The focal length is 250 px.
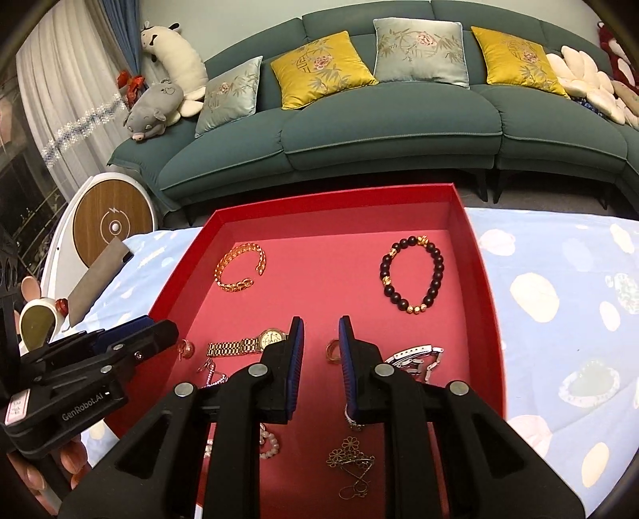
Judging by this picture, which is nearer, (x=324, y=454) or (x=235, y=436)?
(x=235, y=436)

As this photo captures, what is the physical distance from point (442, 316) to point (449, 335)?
15mm

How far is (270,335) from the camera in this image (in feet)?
0.568

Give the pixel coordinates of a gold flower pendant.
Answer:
(352, 459)

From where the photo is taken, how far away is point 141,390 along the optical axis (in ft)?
0.457

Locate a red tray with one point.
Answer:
(332, 196)

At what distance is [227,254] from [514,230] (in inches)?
11.74

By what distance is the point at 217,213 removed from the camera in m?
0.248

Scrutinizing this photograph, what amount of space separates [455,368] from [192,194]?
1.156 meters

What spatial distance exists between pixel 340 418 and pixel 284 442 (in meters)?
0.038

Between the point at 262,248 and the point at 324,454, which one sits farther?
the point at 262,248

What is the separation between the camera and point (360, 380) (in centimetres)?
7.4

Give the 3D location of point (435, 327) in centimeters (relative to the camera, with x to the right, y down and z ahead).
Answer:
(7.8, 4.6, 14.8)

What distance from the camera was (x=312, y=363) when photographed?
0.514 feet

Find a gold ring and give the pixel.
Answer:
(332, 351)

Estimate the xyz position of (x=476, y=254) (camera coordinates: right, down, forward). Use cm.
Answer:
(9.3, -0.3, 12.5)

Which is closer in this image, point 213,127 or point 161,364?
point 161,364

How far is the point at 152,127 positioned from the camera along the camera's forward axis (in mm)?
874

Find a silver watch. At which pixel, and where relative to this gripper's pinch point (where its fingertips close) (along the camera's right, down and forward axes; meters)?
(415, 355), offset (0.057, 0.022, 0.002)

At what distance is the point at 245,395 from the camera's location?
2.51 inches

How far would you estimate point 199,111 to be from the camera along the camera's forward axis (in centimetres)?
109.3
